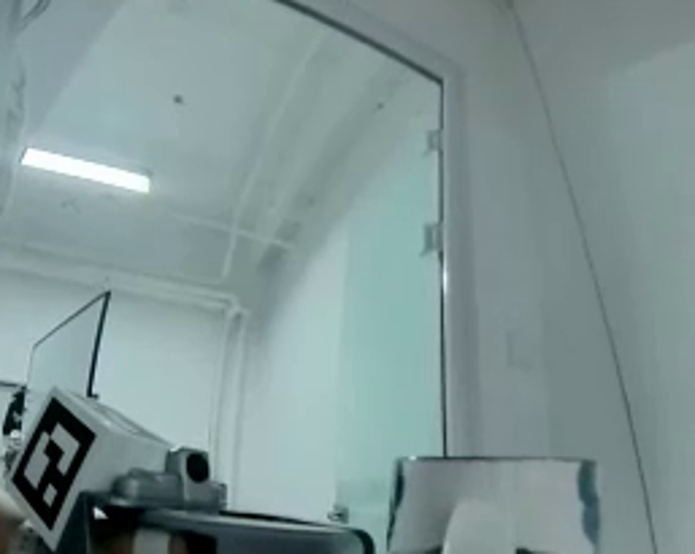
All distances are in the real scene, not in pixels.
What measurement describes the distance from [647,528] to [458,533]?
763 mm

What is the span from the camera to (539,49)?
1237 millimetres

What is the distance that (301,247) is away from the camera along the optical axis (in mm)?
3287

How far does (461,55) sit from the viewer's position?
125.5 cm

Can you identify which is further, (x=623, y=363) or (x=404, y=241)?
(x=404, y=241)

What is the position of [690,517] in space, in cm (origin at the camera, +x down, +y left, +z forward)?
(40.6, -56.2, 44.8)

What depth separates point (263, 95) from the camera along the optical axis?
2837 mm

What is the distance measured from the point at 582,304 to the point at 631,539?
521 millimetres

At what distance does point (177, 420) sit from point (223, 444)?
0.487 m

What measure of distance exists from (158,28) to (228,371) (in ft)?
9.474

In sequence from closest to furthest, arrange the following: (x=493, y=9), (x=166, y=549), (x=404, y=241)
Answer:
(x=166, y=549) → (x=404, y=241) → (x=493, y=9)

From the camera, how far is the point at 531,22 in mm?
1332

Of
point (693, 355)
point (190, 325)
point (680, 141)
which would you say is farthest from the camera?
point (190, 325)

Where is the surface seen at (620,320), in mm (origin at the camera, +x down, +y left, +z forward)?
(76, -552, 706)

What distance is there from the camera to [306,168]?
126.67 inches

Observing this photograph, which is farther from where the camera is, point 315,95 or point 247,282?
point 247,282

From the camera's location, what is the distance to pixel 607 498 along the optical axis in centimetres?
60.7

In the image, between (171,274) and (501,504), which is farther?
(171,274)

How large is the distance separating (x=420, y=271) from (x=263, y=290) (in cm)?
324.2

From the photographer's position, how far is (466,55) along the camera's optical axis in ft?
4.134

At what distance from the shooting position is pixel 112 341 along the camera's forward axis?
12.947ft

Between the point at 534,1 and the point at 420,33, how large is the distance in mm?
561

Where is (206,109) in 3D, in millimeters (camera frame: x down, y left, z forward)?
(-1177, 1020, 2948)
